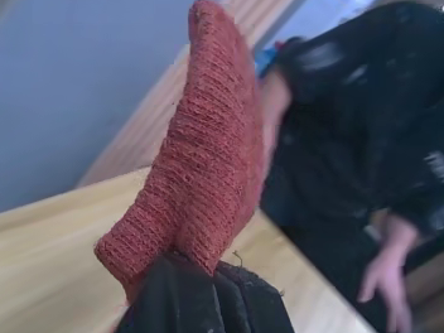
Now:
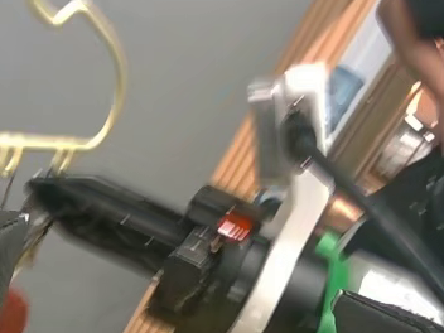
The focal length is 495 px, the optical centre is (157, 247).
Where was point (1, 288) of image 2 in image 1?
on the gripper
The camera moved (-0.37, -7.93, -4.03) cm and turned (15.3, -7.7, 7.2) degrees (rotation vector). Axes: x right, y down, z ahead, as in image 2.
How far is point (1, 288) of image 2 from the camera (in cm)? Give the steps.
Match in image 1: it moves with the camera, so can't triangulate
Estimated depth ~ 8.3 cm
